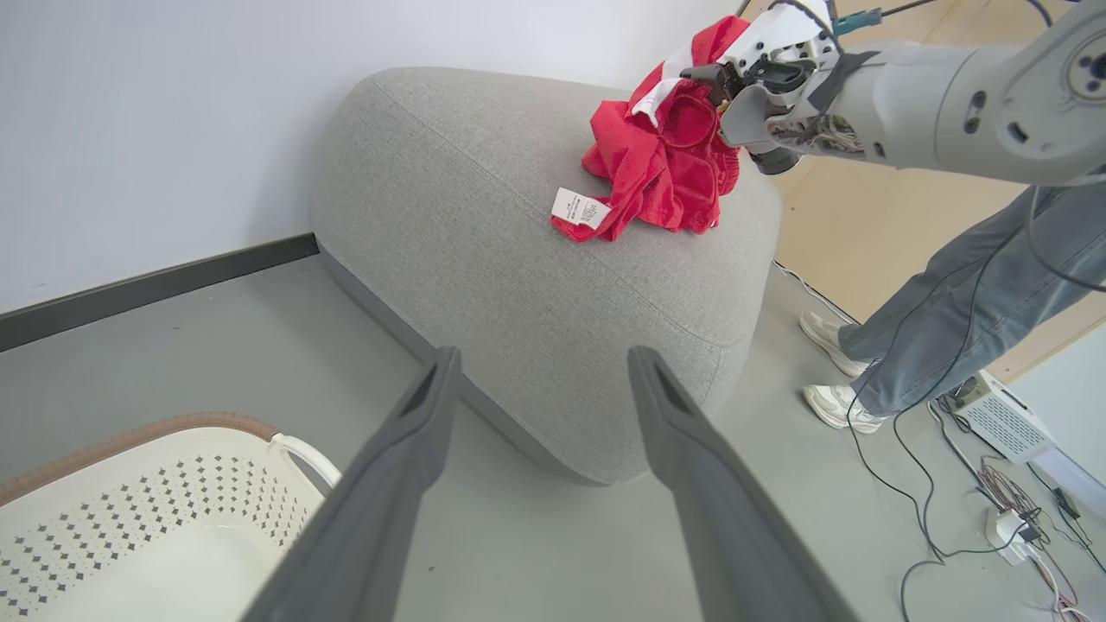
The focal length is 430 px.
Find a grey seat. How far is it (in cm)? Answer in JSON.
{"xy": [518, 258], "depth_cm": 41.1}
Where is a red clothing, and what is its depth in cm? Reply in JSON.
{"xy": [664, 163], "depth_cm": 38.3}
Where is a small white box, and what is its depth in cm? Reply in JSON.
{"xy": [1003, 424], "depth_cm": 146.3}
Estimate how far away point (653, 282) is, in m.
0.396
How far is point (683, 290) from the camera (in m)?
0.401
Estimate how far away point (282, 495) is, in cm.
33.3
